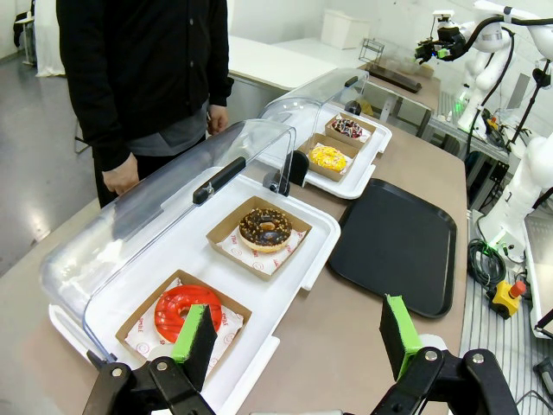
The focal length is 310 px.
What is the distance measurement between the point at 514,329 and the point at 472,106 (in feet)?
4.250

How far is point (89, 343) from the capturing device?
13.39 inches

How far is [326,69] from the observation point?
1.416m

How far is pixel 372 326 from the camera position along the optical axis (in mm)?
465

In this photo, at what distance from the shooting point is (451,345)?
17.64 inches

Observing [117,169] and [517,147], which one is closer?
[117,169]

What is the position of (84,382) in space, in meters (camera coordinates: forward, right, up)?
(0.318, -0.256, -0.227)

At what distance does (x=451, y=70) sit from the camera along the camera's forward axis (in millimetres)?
2455

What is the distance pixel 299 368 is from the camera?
397 mm

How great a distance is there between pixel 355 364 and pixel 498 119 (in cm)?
246.8

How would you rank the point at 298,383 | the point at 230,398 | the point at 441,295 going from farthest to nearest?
the point at 441,295
the point at 298,383
the point at 230,398

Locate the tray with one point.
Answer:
(397,246)

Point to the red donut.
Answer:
(181,307)

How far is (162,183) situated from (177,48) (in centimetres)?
41.5

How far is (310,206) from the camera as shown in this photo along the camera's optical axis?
61.4 centimetres

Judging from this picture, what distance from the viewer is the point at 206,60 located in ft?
2.331

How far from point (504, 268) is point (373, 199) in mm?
514

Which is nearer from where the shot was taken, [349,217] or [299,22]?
[349,217]

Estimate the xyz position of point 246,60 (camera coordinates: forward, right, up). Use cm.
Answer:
(133.4, -13.7, 70.5)
